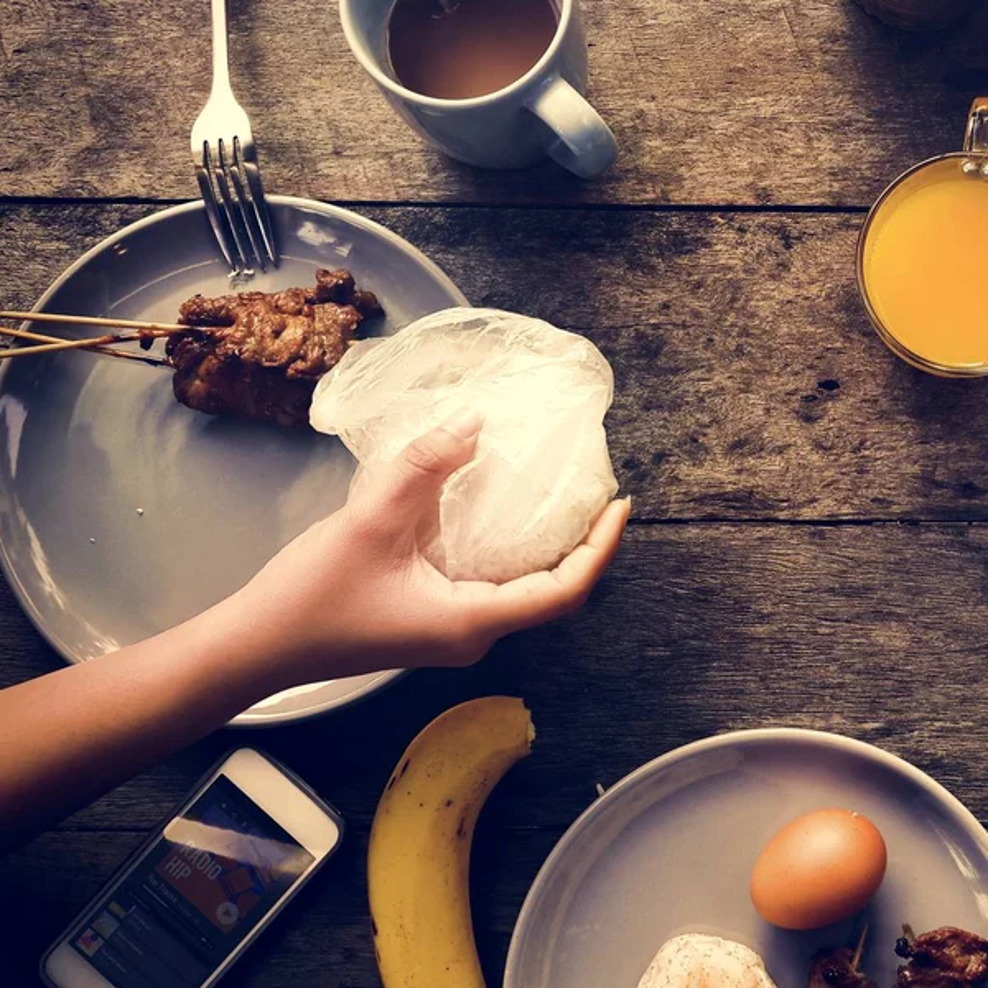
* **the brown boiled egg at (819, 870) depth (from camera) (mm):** 631
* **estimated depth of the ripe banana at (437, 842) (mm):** 665
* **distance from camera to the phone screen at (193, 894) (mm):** 679
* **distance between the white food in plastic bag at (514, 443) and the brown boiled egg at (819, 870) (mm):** 212
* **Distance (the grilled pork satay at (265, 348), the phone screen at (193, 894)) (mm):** 240
